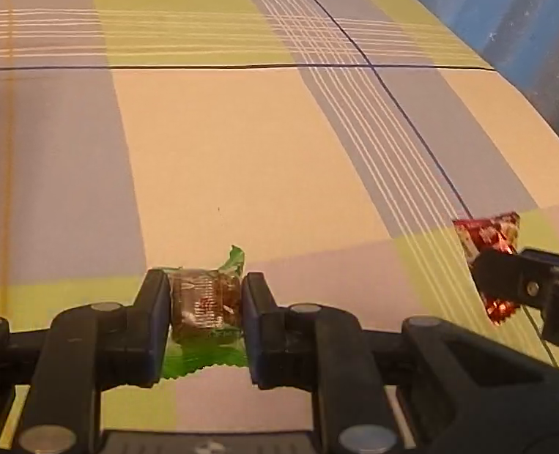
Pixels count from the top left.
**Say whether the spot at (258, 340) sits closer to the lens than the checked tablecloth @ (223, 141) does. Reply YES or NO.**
YES

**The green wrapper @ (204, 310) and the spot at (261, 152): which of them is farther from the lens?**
The spot at (261, 152)

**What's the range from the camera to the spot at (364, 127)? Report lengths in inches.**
15.4in

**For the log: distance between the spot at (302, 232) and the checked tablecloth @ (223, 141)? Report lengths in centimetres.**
8.1cm

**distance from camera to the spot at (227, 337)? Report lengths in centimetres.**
13.6cm

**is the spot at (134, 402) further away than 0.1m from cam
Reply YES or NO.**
YES

